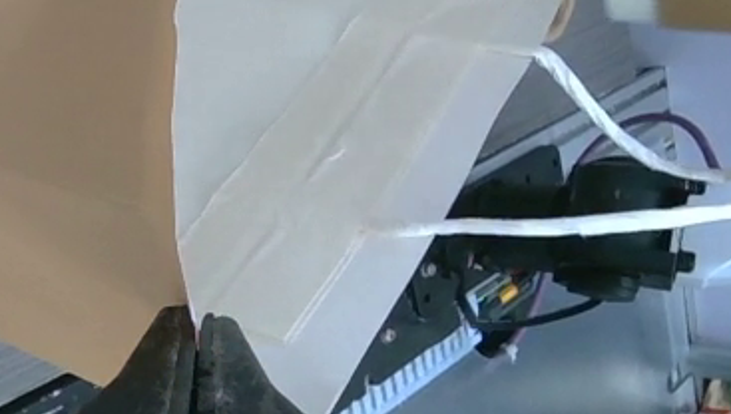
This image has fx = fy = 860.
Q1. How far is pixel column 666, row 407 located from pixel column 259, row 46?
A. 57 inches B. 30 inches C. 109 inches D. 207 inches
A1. B. 30 inches

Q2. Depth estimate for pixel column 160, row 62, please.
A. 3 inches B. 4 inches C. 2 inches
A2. B. 4 inches

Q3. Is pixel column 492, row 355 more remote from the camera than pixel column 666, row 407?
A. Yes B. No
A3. B. No

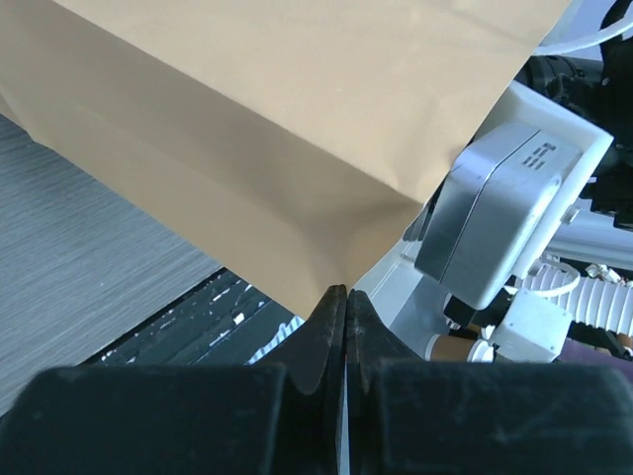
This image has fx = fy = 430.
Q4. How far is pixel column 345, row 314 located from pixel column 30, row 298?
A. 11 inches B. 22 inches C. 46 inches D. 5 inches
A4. A. 11 inches

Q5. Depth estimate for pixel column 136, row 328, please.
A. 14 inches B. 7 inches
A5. A. 14 inches

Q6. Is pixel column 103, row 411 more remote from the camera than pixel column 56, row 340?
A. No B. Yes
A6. A. No

